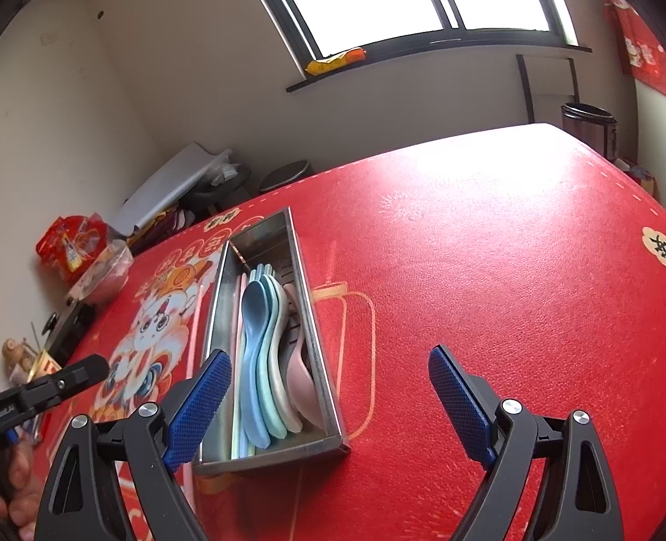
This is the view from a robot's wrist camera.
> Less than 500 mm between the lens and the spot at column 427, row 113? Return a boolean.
False
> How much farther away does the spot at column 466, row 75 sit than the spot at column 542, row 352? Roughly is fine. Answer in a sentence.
The camera's distance to the spot at column 466, row 75 is greater than its distance to the spot at column 542, row 352 by 710 mm.
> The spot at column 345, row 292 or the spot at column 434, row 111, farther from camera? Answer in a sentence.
For the spot at column 345, row 292 versus the spot at column 434, row 111, the deeper object is the spot at column 434, row 111.
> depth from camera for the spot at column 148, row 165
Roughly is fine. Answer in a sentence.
The spot at column 148, row 165 sits 1090 mm from the camera.
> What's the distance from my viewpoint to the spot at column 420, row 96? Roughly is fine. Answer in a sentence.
Looking through the camera, the spot at column 420, row 96 is about 946 mm away.
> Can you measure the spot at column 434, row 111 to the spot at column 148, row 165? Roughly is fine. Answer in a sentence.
Measured in 3D, the distance from the spot at column 434, row 111 to the spot at column 148, row 165 is 1377 mm.
